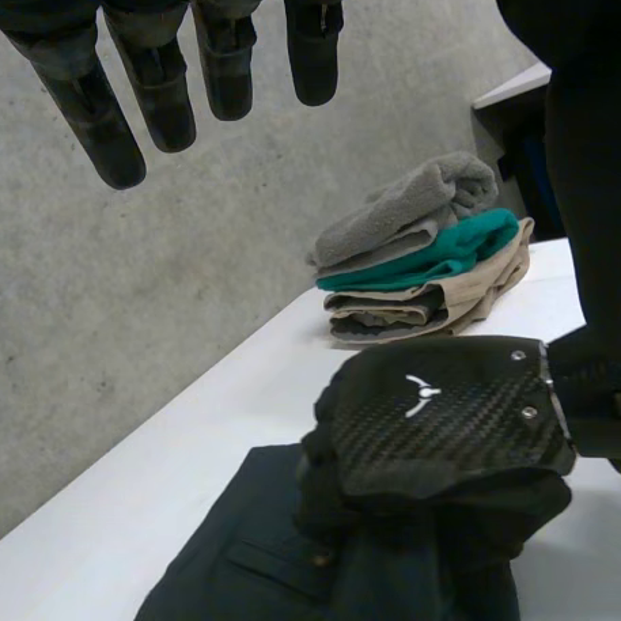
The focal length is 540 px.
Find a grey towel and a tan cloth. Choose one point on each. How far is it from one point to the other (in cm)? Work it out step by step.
Grey towel: at (400, 220), depth ~ 57.4 cm
Tan cloth: at (469, 294), depth ~ 56.5 cm
Gap in the image plane ~ 10.7 cm
Depth gap = 57.4 - 56.5 = 0.9 cm
Total distance = sqrt(gap in the image plane**2 + depth gap**2) = sqrt(10.7**2 + 0.9**2) = 10.7 cm
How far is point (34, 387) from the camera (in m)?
0.639
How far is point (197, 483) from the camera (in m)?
0.523
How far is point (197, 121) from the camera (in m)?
0.864
